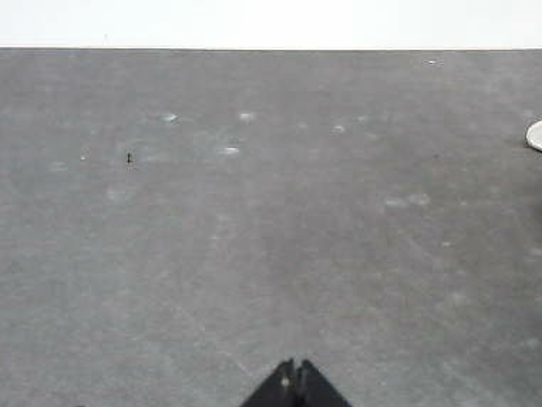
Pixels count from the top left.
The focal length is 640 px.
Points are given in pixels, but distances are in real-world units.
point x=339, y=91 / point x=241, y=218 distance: 10 inches.
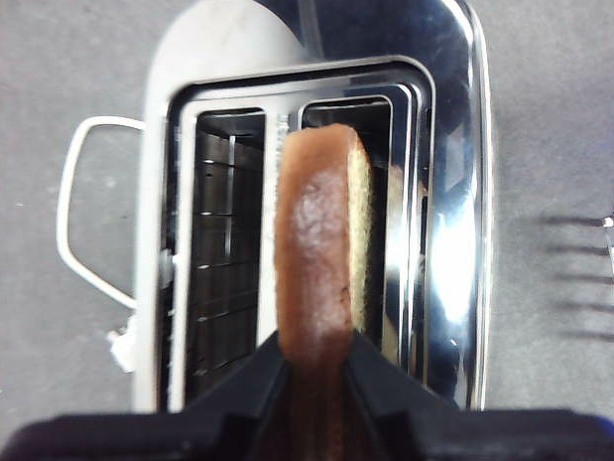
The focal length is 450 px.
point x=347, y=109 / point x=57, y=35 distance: 18 inches.
